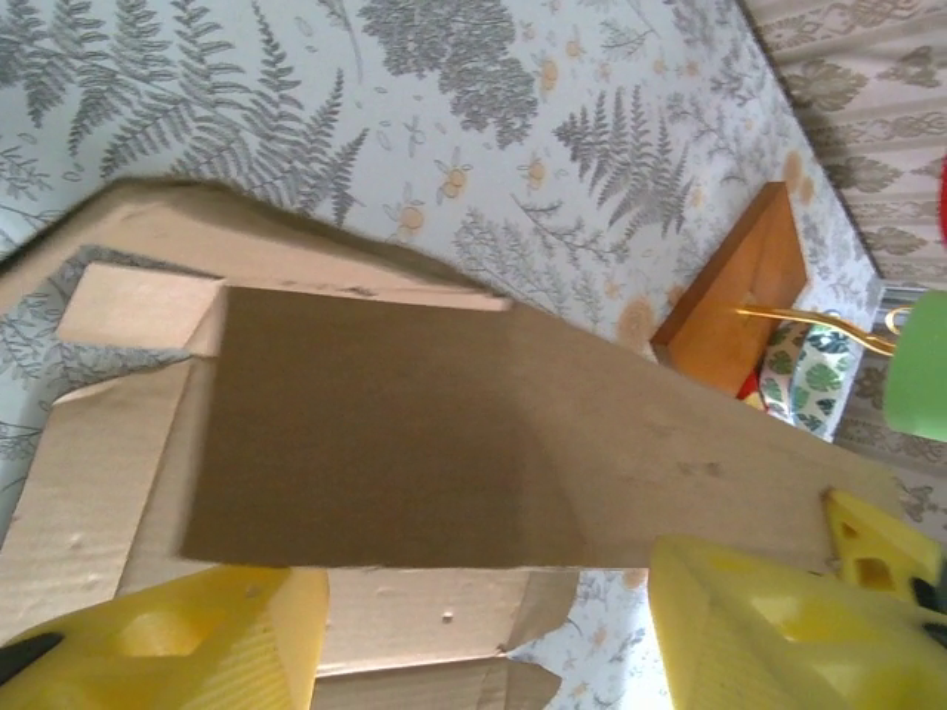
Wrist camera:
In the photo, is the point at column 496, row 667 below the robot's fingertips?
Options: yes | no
yes
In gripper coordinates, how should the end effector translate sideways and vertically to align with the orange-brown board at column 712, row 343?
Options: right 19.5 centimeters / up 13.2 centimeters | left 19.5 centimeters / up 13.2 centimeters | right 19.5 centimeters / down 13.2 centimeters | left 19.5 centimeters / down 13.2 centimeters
right 19.5 centimeters / down 13.2 centimeters
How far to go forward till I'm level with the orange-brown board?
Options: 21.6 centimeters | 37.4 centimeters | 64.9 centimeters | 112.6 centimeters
37.4 centimeters
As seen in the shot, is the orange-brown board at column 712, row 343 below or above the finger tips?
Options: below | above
above
